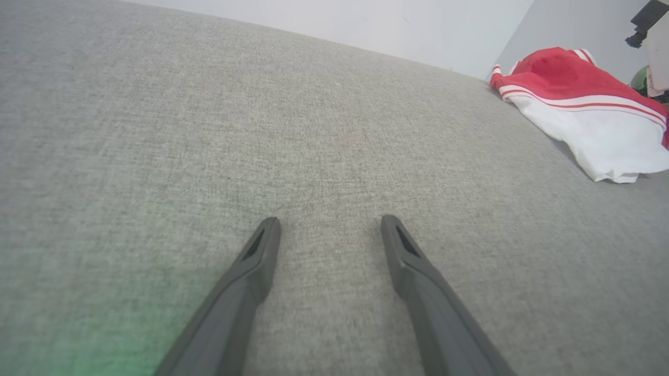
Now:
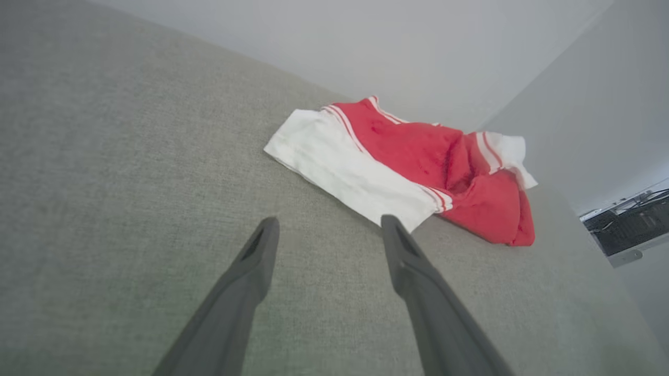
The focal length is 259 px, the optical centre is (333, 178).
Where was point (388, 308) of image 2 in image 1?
[419, 220]
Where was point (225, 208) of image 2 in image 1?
[137, 109]
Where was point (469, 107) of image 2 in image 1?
[480, 40]
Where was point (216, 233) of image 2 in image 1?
[117, 136]
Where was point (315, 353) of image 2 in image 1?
[292, 296]
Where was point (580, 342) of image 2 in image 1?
out of view
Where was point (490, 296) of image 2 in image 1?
[577, 201]
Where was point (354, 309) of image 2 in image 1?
[359, 224]
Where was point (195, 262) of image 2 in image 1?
[73, 173]
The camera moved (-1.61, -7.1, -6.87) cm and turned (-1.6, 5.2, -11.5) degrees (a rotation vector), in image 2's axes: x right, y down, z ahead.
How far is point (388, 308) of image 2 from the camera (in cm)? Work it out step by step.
Same point in image 1: (419, 220)
Lens distortion: small
Corrected for the turn = (419, 220) rotated by (1.6, -5.2, 11.5) degrees = (384, 225)
Parallax in y = 225 - 308 = -83 px
Pixels from centre = 225 - 178 = 47 px
Depth = (focal length · move down - pixels from centre · move ahead) / parallax = (259 · (-7.1) - 47 · (-6.87)) / (-83) = (-1838.9 - (-322.89)) / (-83) = -1516.01 / (-83) = 18.3 cm
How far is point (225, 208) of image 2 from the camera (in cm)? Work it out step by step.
Same point in image 1: (137, 109)
Lens distortion: small
Corrected for the turn = (137, 109) rotated by (1.6, -5.2, 11.5) degrees = (116, 52)
Parallax in y = 52 - 208 = -156 px
Pixels from centre = 52 - 178 = -126 px
Depth = (focal length · move down - pixels from centre · move ahead) / parallax = (259 · (-7.1) - (-126) · (-6.87)) / (-156) = (-1838.9 - 865.62) / (-156) = -2704.52 / (-156) = 17.3 cm
